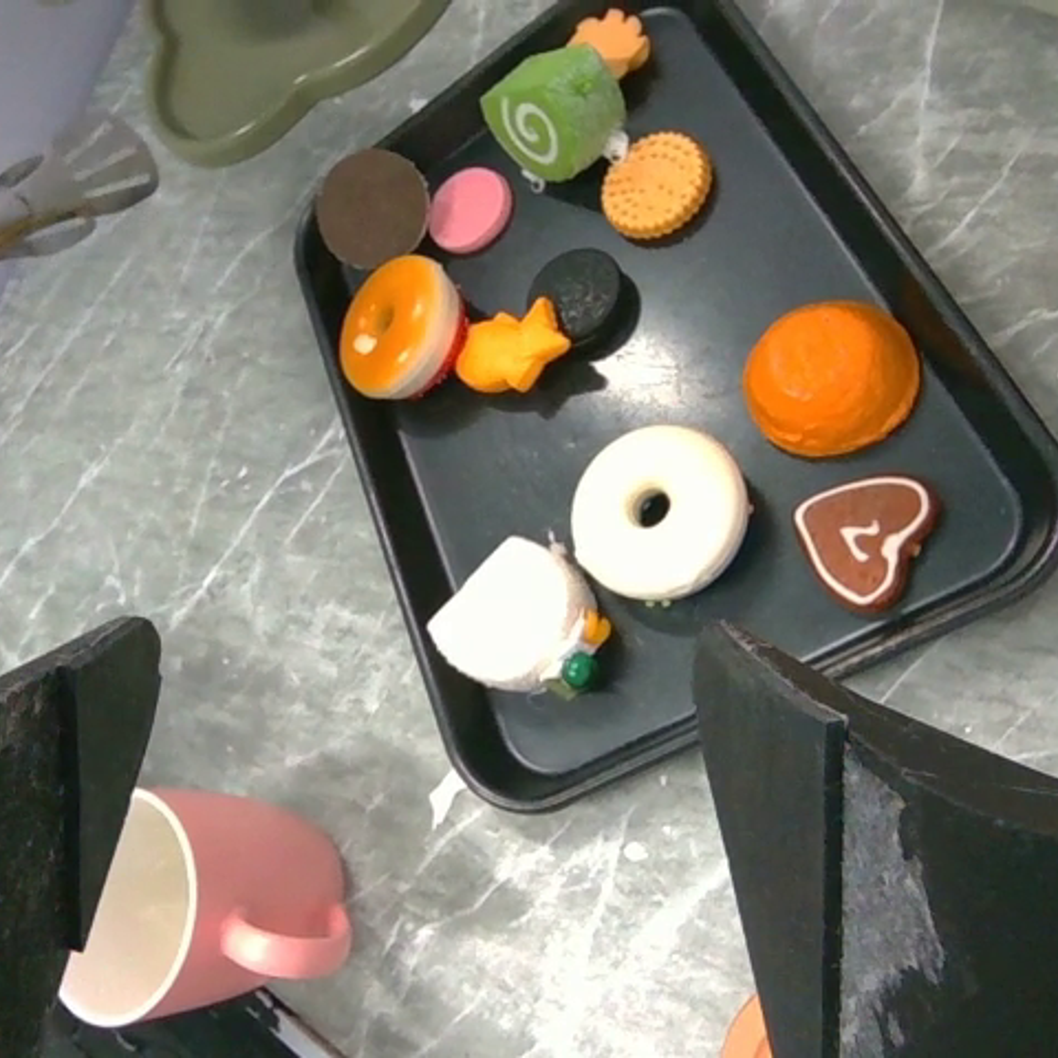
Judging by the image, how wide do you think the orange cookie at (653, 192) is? 4.8 centimetres
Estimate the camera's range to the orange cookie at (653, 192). 41.4 centimetres
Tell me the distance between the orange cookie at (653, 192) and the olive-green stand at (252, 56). 32.1 centimetres
